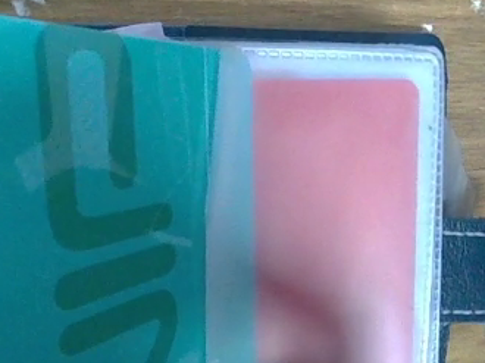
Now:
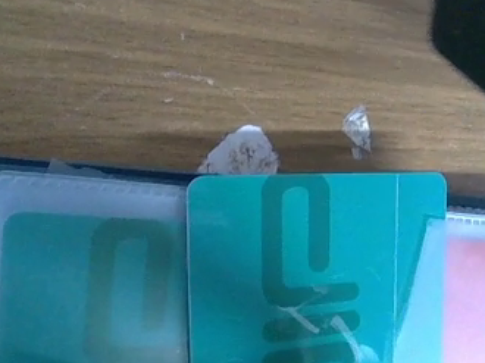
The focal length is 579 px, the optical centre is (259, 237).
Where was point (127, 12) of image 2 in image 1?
out of view
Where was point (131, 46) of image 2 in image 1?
out of view
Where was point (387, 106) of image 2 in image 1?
out of view
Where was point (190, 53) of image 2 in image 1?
out of view
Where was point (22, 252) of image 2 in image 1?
out of view
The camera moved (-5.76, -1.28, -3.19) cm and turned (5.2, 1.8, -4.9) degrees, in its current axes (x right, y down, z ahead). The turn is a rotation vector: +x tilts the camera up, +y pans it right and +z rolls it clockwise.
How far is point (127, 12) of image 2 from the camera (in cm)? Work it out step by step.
Same point in image 1: out of view, so can't triangulate
Estimated depth ≈ 9.9 cm
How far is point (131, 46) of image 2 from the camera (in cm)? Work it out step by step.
Same point in image 1: out of view, so can't triangulate
Estimated depth ≈ 10.0 cm
